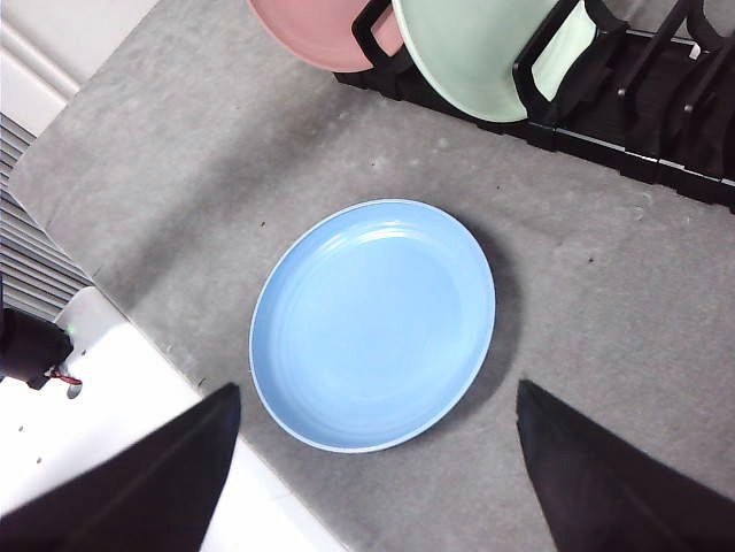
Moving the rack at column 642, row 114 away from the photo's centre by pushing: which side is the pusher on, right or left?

Left

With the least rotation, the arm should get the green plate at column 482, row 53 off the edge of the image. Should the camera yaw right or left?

Left

